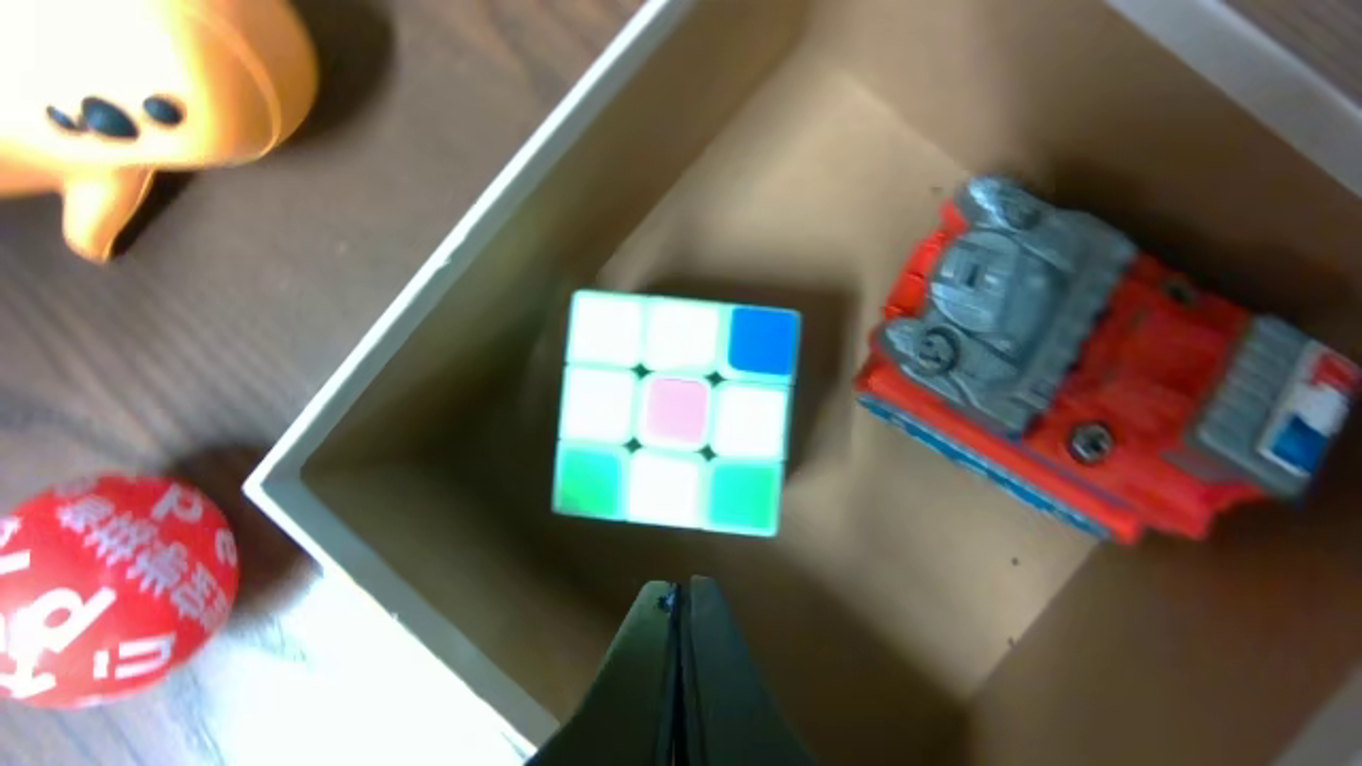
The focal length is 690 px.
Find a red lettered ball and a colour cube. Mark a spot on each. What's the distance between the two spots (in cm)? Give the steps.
Red lettered ball: pixel (115, 543), depth ≈ 18.2 cm
Colour cube: pixel (677, 375), depth ≈ 17.1 cm
Gap across the image ≈ 15.6 cm
Depth gap = 18.2 − 17.1 = 1.1 cm
Total distance = √(gap across the image² + depth gap²) = √(15.6² + 1.1²) = 15.6 cm
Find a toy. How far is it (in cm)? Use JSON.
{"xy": [1141, 403], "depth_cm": 15.2}
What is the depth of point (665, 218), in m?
0.228
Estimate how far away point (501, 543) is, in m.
0.207
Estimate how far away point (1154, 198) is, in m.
0.174
